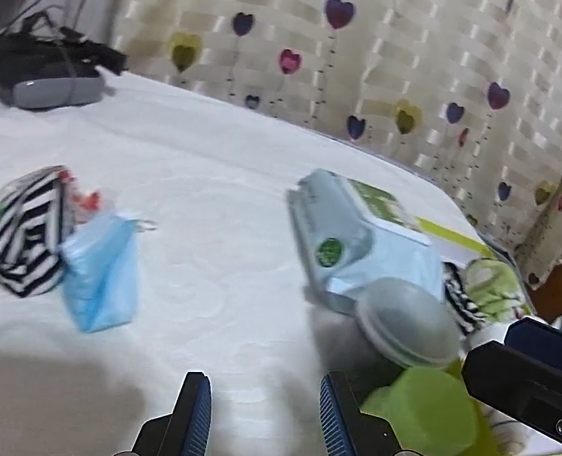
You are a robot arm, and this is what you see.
- sensor-to-green cup seen at (424, 411) distance (inches): 7
- sensor-to-surface at (63, 94) distance (inches): 16
- sensor-to-surface at (482, 322) distance (inches): 12
